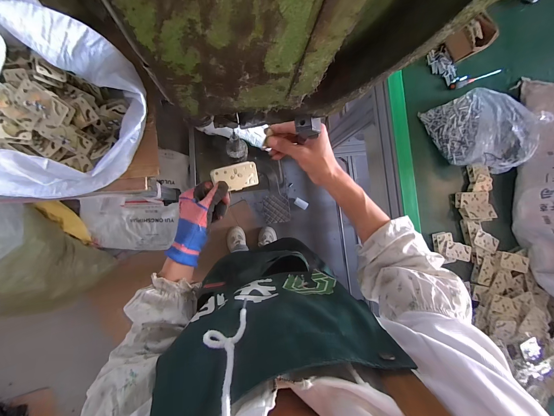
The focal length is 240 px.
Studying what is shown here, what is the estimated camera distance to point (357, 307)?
0.292m

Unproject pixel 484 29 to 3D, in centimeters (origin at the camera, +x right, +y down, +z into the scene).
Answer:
(52.3, -45.1, 60.9)

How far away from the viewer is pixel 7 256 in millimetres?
870

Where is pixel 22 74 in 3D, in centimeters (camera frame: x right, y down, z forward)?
(-44.8, -23.6, 42.6)

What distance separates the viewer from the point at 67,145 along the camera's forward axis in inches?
18.13

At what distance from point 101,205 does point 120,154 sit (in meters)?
0.894

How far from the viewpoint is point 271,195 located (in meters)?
1.272

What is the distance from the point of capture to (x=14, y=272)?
915 millimetres

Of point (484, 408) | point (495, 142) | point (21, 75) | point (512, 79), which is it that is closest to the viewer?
point (484, 408)

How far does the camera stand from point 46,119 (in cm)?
42.5

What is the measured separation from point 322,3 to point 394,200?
65.4 cm

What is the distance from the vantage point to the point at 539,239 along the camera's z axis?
65.1 cm

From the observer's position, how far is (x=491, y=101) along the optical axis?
627mm

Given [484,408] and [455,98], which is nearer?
[484,408]

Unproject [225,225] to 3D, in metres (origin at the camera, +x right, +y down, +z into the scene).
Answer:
(-0.296, 0.100, 1.396)

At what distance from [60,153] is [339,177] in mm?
531

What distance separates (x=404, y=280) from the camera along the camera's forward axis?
326 millimetres

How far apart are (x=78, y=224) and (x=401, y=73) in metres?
1.512

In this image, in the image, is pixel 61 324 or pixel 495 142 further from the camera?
pixel 61 324

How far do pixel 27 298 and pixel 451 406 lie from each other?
1.476m

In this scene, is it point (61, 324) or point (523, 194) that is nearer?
point (523, 194)

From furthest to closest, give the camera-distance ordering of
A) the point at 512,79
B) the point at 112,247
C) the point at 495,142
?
1. the point at 112,247
2. the point at 512,79
3. the point at 495,142

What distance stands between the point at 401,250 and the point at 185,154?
1240 millimetres
